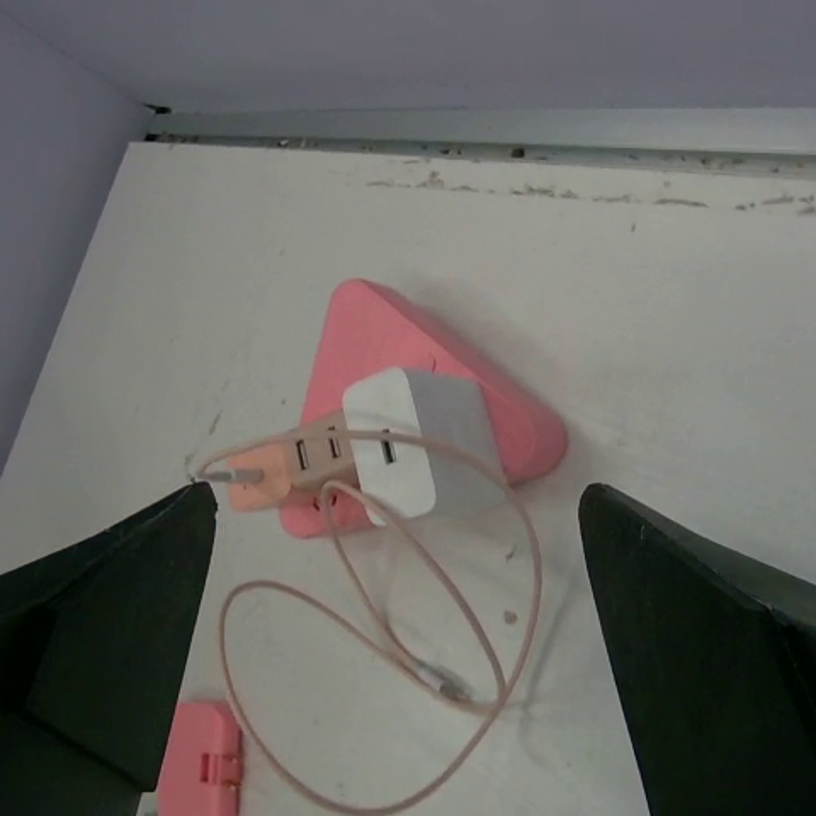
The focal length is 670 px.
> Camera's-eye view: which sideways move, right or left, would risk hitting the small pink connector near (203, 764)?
left
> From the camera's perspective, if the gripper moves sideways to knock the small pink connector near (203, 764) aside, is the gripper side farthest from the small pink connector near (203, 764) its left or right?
right
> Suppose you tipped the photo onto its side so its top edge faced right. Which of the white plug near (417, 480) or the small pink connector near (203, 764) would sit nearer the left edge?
the small pink connector
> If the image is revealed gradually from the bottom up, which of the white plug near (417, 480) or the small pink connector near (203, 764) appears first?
the small pink connector
